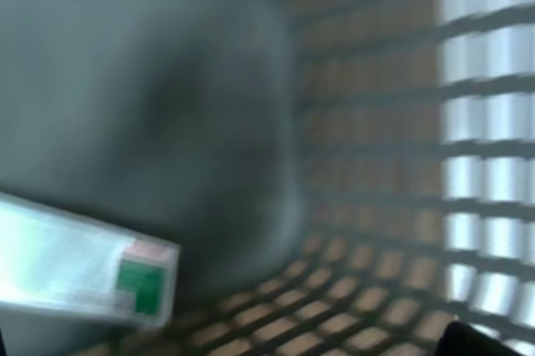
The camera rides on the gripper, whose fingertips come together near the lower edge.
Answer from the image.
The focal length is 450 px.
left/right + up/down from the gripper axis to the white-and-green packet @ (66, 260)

8.7 cm to the left and 8.0 cm down

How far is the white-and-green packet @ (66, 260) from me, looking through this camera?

26.0 cm

